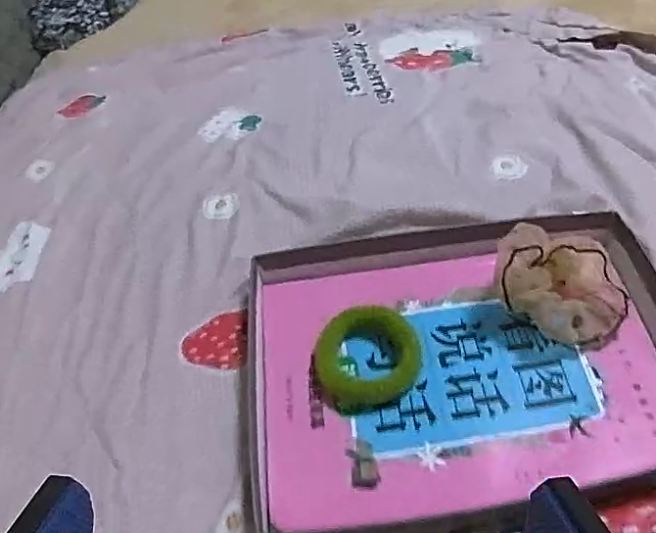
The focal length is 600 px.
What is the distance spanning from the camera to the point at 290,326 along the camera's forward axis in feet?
1.485

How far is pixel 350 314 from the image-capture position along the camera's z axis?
1.426ft

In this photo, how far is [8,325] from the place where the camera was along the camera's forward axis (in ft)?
1.557

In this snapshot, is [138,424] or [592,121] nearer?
[138,424]

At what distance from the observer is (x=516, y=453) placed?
0.358m

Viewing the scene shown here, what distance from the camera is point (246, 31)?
0.883 metres

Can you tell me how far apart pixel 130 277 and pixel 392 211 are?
0.232m

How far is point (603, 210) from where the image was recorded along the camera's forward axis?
0.466 m

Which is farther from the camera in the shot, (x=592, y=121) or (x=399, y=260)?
(x=592, y=121)

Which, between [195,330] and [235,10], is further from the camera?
[235,10]

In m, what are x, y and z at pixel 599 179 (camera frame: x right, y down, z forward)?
(0.255, -0.085, 0.526)

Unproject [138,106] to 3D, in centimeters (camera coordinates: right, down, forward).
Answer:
(-23.7, -20.5, 72.2)

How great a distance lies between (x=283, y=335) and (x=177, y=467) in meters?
0.128

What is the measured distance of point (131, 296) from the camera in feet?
1.604

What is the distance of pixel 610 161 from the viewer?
54.2 centimetres

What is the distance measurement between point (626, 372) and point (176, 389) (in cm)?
32.3

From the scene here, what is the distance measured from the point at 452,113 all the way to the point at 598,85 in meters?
0.204
